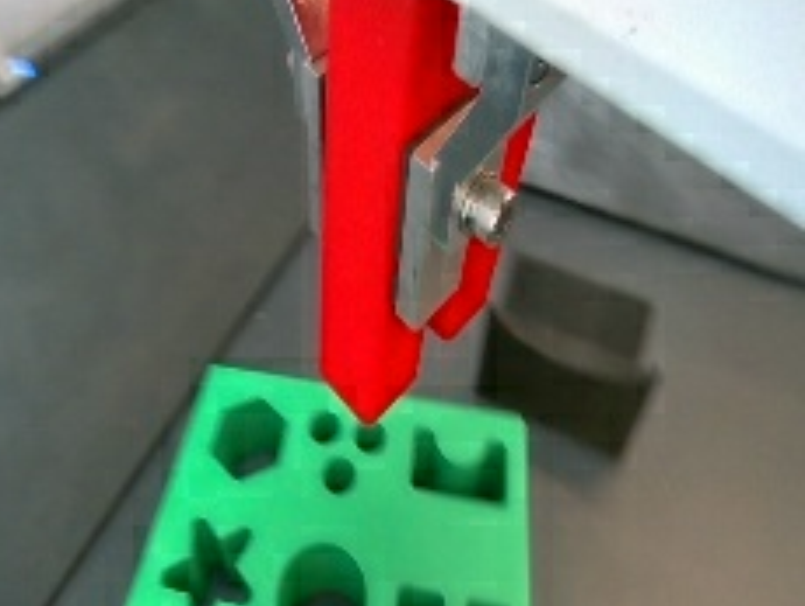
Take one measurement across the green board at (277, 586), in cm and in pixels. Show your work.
Real size ~ 23.1 cm
Edges: (134, 586), (526, 586)
Apparent size = 526 - 134 = 392 px
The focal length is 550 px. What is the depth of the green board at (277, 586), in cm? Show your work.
Depth = focal length * real size / apparent size = 550 * 23.1 / 392 = 32.4 cm
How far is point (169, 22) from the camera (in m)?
0.490
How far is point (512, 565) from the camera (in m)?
0.325
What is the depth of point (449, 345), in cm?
49.3
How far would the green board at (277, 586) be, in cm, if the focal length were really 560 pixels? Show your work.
Depth = focal length * real size / apparent size = 560 * 23.1 / 392 = 33.0 cm
